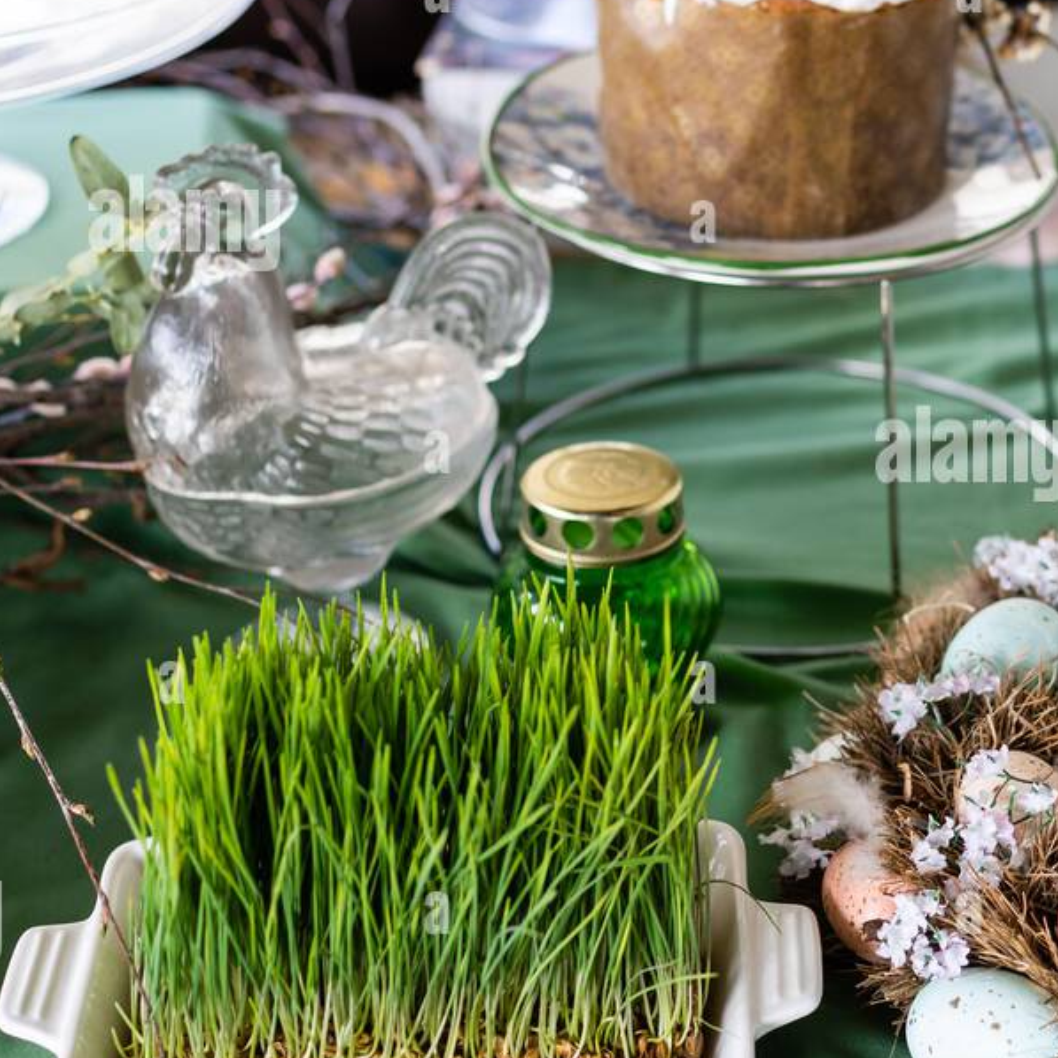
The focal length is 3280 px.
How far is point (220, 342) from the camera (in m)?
1.120
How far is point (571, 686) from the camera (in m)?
0.990
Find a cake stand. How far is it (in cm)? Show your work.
Position in the image: (881, 259)
Edge pixels: (486, 178), (1042, 293)
Size in pixels = √((1042 - 486)² + (293 - 178)²) = 568 px
True size ≈ 20.6 cm
Distance from the camera = focal length × true size / size in pixels = 3280 × 20.6 / 568 = 119.0 cm
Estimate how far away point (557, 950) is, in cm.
95.3
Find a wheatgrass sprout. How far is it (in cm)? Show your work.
Position in the image: (419, 871)
Edge pixels: (128, 931), (704, 807)
Size in pixels = √((704 - 128)² + (931 - 807)²) = 589 px
True size ≈ 17.2 cm
Distance from the camera = focal length × true size / size in pixels = 3280 × 17.2 / 589 = 95.8 cm
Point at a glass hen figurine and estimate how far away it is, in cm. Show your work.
Position in the image: (318, 392)
Edge pixels: (133, 447), (548, 289)
Size in pixels = √((548 - 133)² + (447 - 289)²) = 444 px
True size ≈ 15.4 cm
Distance from the camera = focal length × true size / size in pixels = 3280 × 15.4 / 444 = 113.8 cm
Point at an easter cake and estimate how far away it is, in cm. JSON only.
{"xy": [780, 16], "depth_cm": 112.3}
